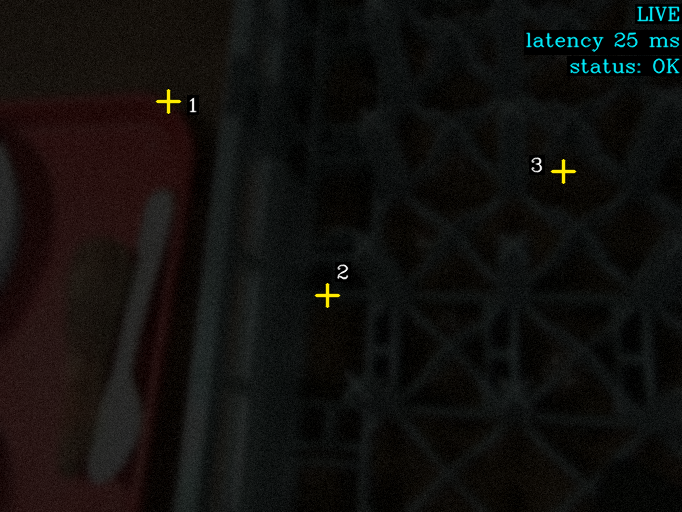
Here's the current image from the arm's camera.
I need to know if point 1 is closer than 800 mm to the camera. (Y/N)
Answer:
Y.
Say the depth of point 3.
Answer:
~350 mm.
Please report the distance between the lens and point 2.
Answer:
~348 mm.
